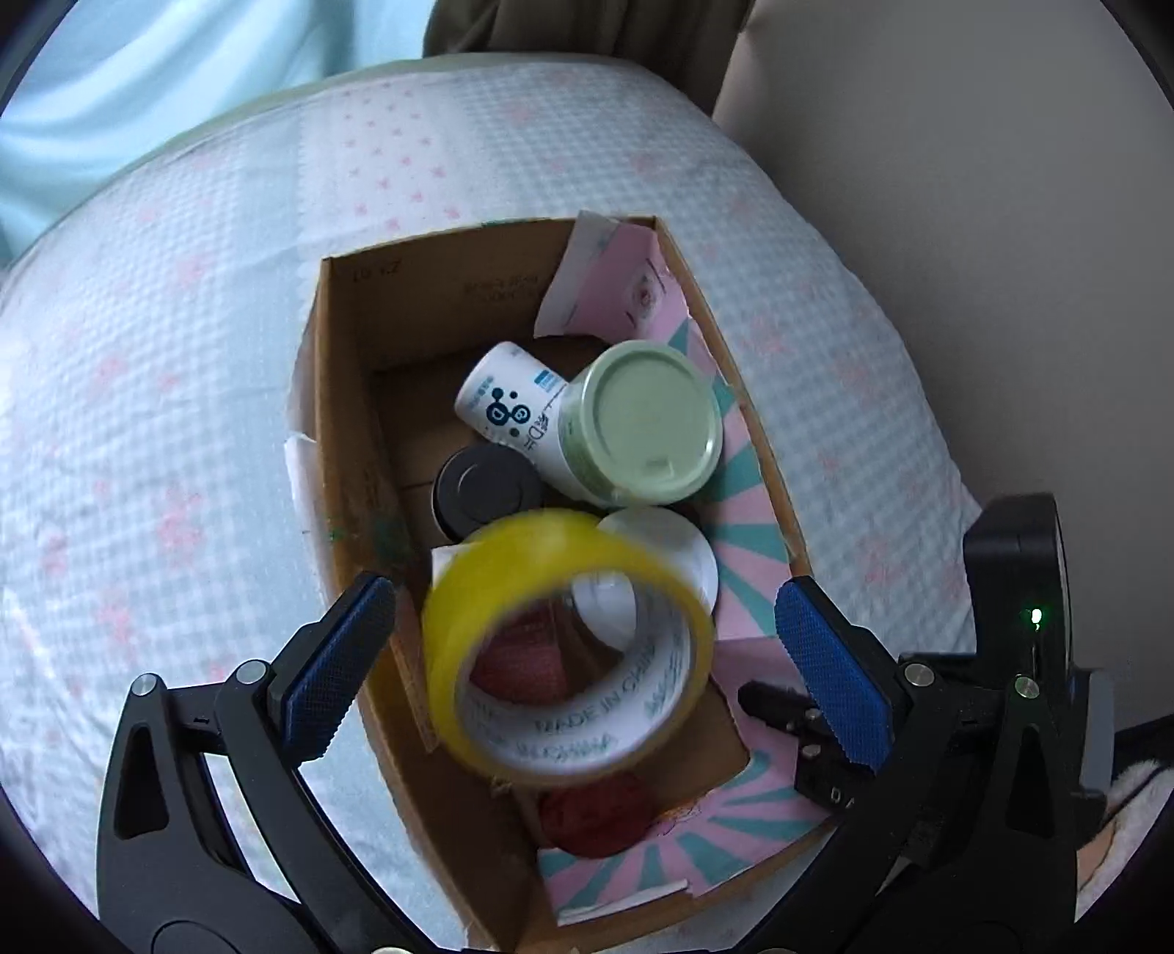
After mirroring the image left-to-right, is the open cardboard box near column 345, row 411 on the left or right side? right
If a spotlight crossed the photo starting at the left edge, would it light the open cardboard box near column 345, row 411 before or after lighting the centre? before
